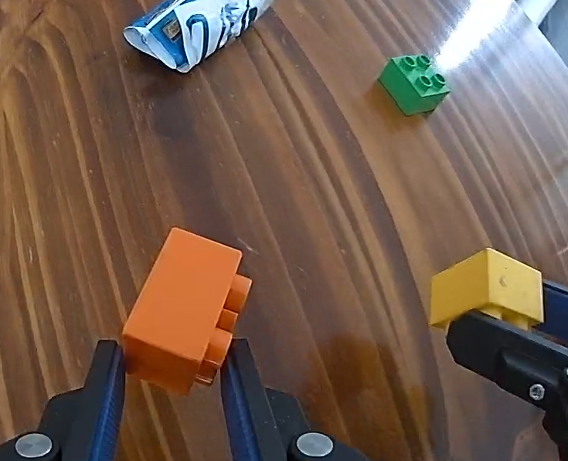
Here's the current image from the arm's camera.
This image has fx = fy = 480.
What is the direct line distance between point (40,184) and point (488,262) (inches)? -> ~6.7 inches
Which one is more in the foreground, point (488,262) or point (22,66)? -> Point (488,262) is closest.
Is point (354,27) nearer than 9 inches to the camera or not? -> no
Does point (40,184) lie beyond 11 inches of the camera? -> no
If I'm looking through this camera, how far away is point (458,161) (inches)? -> Roughly 10.7 inches.
